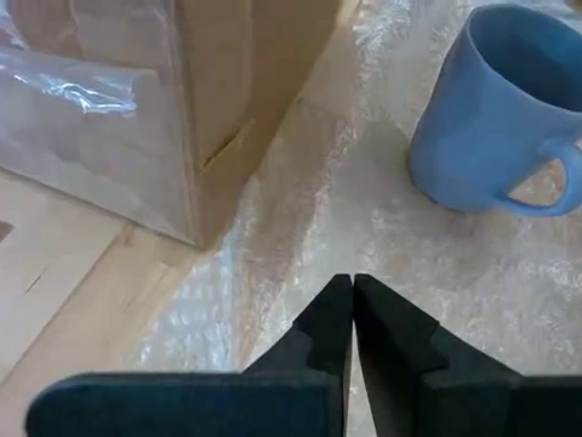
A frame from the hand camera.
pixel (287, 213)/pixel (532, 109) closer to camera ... Pixel (532, 109).
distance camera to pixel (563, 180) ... 287 mm.
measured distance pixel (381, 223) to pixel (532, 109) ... 105 mm.
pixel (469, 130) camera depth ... 204 mm.
